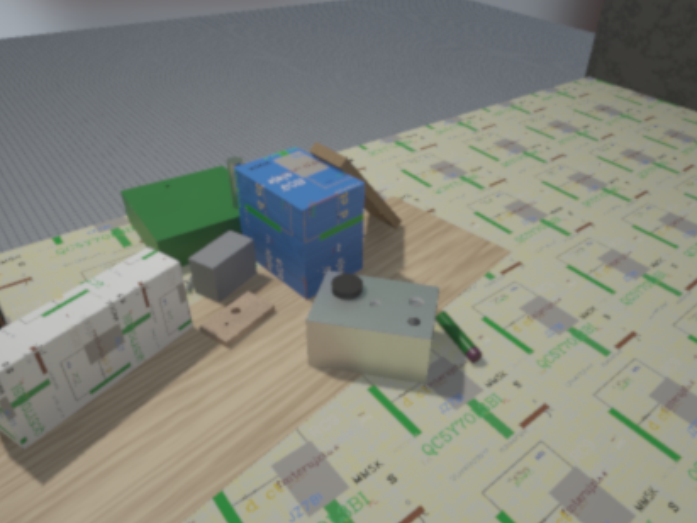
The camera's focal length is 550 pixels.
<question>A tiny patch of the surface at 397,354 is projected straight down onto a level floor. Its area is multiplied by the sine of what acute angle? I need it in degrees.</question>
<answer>0°</answer>
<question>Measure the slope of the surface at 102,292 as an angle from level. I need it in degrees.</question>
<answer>0°</answer>
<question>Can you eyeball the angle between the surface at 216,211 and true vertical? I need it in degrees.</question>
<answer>90°</answer>
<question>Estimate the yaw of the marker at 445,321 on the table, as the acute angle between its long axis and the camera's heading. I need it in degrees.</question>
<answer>24°</answer>
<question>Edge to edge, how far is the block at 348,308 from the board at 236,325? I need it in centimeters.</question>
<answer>6.1 centimeters</answer>
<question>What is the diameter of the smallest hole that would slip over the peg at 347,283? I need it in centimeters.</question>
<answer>3.3 centimeters</answer>
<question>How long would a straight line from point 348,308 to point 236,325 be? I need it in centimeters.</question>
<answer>13.7 centimeters</answer>
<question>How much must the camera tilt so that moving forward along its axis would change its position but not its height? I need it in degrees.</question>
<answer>37°</answer>
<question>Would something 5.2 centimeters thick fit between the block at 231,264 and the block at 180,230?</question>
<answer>no</answer>
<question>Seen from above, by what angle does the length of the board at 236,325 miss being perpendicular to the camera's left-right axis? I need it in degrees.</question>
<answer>37°</answer>
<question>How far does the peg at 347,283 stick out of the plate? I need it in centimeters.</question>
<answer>0.9 centimeters</answer>
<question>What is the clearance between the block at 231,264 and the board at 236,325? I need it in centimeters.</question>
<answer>1.9 centimeters</answer>
